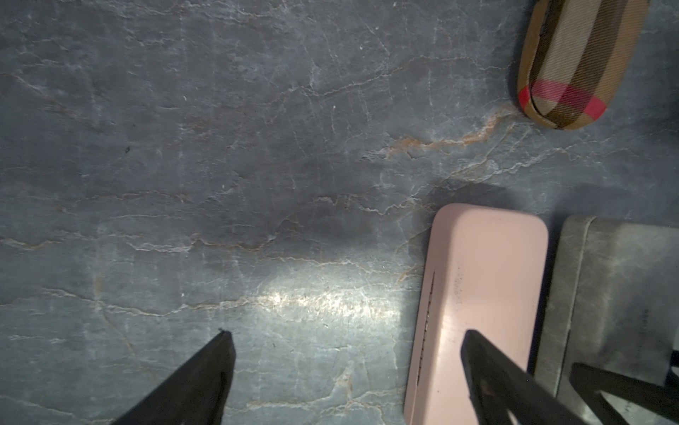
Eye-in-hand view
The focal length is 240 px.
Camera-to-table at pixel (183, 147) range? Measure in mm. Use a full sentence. The camera is separated from the table at pixel (183, 147) by 147 mm.
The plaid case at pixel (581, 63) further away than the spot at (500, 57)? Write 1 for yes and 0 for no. 0
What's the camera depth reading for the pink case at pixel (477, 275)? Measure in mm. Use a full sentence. The pink case at pixel (477, 275) has a depth from the camera of 144 mm.
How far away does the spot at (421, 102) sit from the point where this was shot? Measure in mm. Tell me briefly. The spot at (421, 102) is at a depth of 163 mm.
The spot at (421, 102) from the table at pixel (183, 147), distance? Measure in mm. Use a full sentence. In the real scene, the spot at (421, 102) and the table at pixel (183, 147) are separated by 156 mm, point to point.
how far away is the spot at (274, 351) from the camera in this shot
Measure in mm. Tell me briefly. The depth of the spot at (274, 351) is 165 mm.
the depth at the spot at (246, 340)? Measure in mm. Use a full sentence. Along the camera's viewing axis, the spot at (246, 340) is 162 mm out.
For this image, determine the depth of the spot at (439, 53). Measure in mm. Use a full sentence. Relative to the camera, the spot at (439, 53) sits at a depth of 161 mm.
